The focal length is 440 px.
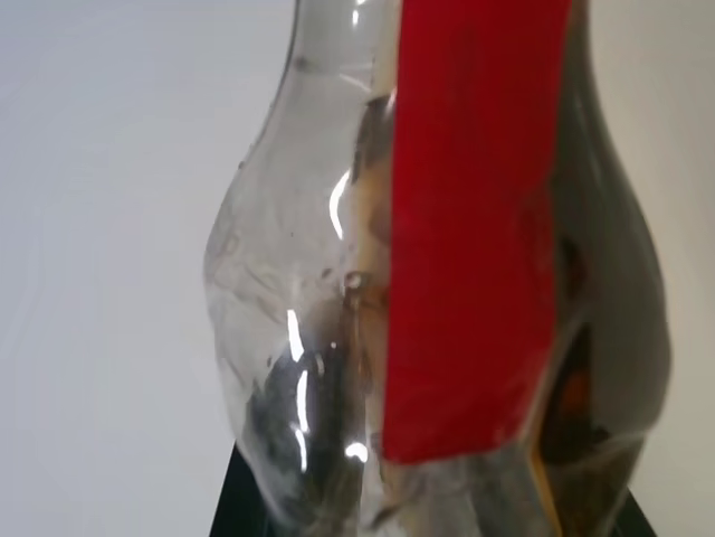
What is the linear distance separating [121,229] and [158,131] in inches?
3.02

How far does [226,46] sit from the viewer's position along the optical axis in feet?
1.031

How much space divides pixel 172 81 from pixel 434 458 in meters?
0.333

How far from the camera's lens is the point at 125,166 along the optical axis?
0.321m

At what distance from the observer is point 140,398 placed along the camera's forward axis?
312 mm

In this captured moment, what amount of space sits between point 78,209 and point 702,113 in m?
0.403

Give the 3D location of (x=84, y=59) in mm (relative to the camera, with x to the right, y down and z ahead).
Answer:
(-203, -158, 324)

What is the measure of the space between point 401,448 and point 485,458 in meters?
0.015

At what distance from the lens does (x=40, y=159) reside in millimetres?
323

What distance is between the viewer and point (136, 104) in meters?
0.320

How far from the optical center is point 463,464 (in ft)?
0.211

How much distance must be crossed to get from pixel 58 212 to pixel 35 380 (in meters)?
0.123

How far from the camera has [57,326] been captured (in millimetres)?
315

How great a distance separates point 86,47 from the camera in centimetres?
32.4

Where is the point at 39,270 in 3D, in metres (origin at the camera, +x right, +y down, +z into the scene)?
(-0.231, -0.001, 0.317)

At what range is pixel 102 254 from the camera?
31.8 centimetres

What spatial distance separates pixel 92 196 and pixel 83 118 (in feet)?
0.196

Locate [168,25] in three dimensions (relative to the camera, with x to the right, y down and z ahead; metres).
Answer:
(-0.139, -0.181, 0.320)
